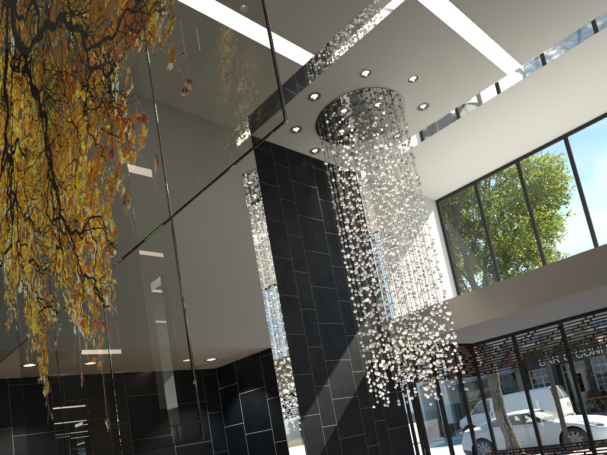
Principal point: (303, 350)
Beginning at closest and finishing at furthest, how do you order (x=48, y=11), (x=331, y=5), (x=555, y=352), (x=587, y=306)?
1. (x=48, y=11)
2. (x=331, y=5)
3. (x=587, y=306)
4. (x=555, y=352)

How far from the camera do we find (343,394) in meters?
7.36

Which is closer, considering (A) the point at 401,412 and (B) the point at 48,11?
(B) the point at 48,11

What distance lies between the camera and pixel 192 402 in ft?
4.08

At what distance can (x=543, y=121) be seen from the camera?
8.41 metres

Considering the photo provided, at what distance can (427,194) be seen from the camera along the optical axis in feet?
34.2

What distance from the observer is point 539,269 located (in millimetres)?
7047

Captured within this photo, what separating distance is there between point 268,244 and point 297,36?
2.48 meters

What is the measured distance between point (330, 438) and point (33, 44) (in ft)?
18.6

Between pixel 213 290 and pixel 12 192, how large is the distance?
155 inches

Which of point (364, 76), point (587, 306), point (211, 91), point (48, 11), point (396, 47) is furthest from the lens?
point (587, 306)

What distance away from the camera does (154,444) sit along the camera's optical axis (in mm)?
1385

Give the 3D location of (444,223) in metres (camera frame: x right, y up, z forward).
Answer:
(2.94, 2.64, 10.67)

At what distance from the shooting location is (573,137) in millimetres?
8863

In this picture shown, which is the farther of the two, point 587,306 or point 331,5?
point 587,306

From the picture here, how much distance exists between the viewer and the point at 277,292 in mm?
6939

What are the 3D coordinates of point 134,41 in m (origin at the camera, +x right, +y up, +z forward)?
(-0.47, 0.87, 1.43)

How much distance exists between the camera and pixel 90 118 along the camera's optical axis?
5.45ft

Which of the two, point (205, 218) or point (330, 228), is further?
point (330, 228)

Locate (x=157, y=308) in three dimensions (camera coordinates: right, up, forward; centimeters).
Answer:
(-39, 11, 136)

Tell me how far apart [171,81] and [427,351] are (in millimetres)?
5525

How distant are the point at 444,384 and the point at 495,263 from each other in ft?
8.61

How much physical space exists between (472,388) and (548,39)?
230 inches
